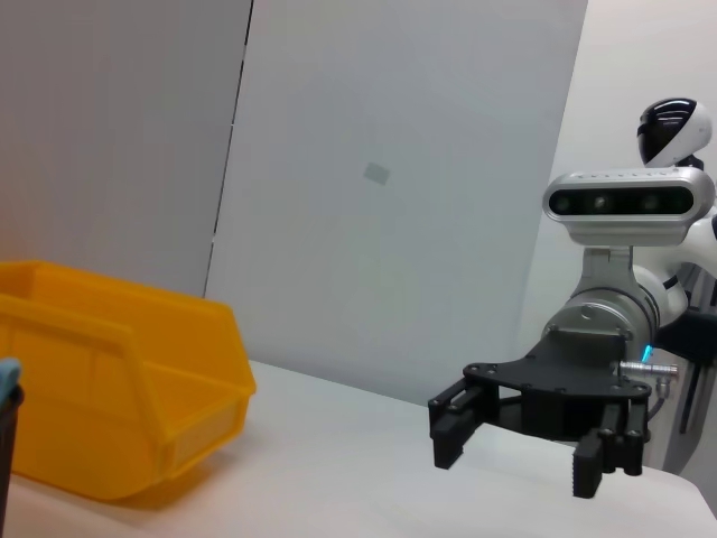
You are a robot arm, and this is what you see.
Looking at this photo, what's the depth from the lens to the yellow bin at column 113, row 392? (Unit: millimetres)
424
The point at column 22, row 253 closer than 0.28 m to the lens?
No.
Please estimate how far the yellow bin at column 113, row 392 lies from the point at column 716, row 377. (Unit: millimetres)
1762
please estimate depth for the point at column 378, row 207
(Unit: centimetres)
84.0
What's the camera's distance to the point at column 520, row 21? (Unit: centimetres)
79.5
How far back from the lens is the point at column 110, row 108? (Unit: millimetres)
641
